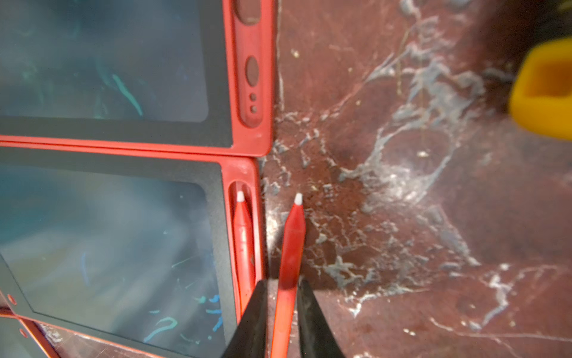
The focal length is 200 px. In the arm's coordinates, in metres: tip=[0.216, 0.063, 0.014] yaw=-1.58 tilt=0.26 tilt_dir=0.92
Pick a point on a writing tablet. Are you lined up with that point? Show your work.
Writing tablet: at (108, 247)
Going straight down, the gripper lands at: (282, 289)
Error right in the picture ≈ -0.105 m
Error up in the picture ≈ 0.004 m
Picture right, in the arm's axes = (cos(yaw), sin(yaw)) = (cos(-1.58), sin(-1.58)) = (-0.009, -1.000)
Picture up, in the arm's axes = (-sin(yaw), cos(yaw)) = (1.000, -0.009)
Move = error right * picture right + error up * picture up = -0.105 * (-0.009, -1.000) + 0.004 * (1.000, -0.009) = (0.005, 0.105) m
Goal = tip + move = (0.216, 0.063) + (0.005, 0.105) = (0.221, 0.168) m
Distance to move = sqrt(0.005^2 + 0.105^2) = 0.105 m
Lined up (within 0.02 m)? 0.105 >= 0.02, so no
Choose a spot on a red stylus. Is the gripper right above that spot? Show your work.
Red stylus: at (291, 245)
Going straight down, the gripper lands at: (282, 289)
Error right in the picture ≈ 0.004 m
Error up in the picture ≈ 0.024 m
Picture right, in the arm's axes = (cos(yaw), sin(yaw)) = (cos(-1.58), sin(-1.58)) = (-0.009, -1.000)
Picture up, in the arm's axes = (-sin(yaw), cos(yaw)) = (1.000, -0.009)
Move = error right * picture right + error up * picture up = 0.004 * (-0.009, -1.000) + 0.024 * (1.000, -0.009) = (0.024, -0.004) m
Goal = tip + move = (0.216, 0.063) + (0.024, -0.004) = (0.240, 0.059) m
Distance to move = sqrt(0.024^2 + (-0.004)^2) = 0.024 m
Lined up (within 0.02 m)? 0.024 >= 0.02, so no
